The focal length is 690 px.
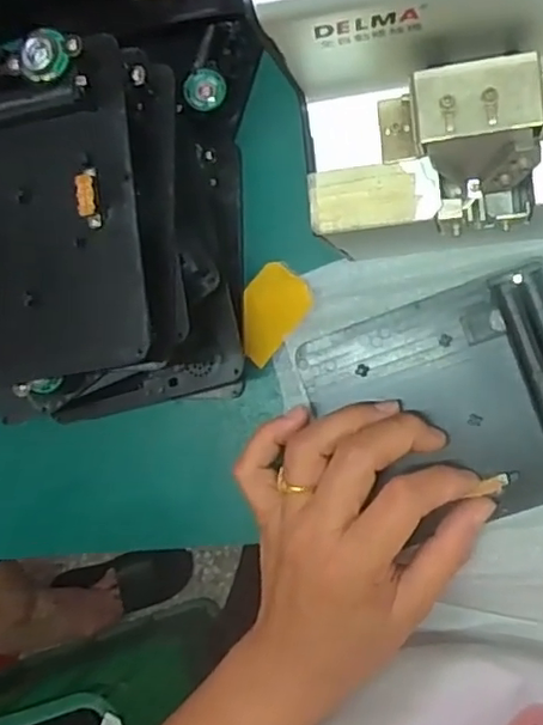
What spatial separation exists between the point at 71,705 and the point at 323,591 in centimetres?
69.7

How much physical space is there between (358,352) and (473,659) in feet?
0.551

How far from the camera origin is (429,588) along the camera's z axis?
310 millimetres

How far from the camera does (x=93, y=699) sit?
33.70 inches

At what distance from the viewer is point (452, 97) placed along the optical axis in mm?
227

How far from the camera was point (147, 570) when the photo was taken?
1171mm

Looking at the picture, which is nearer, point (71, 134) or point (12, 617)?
point (71, 134)

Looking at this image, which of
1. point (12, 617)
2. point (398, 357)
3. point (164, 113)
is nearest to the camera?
point (164, 113)

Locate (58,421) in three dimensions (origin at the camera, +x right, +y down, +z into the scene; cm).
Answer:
(-10.7, 3.0, 37.3)

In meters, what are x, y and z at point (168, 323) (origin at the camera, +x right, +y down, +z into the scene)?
(-0.042, -0.017, 0.301)

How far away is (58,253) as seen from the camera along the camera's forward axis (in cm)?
28.4

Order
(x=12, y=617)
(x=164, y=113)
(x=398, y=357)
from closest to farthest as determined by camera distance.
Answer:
(x=164, y=113), (x=398, y=357), (x=12, y=617)

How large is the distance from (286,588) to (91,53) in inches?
9.34

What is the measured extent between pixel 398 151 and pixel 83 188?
0.402 feet

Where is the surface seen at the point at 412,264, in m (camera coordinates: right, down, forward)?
(0.070, -0.048, 0.328)

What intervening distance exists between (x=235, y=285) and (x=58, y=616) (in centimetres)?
94.6

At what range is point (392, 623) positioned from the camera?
1.011 feet

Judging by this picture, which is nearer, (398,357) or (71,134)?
(71,134)

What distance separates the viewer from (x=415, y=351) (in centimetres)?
33.0

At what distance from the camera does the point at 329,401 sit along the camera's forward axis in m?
0.343

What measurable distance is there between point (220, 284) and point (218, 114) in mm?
90

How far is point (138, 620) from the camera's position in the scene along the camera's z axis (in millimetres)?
1160
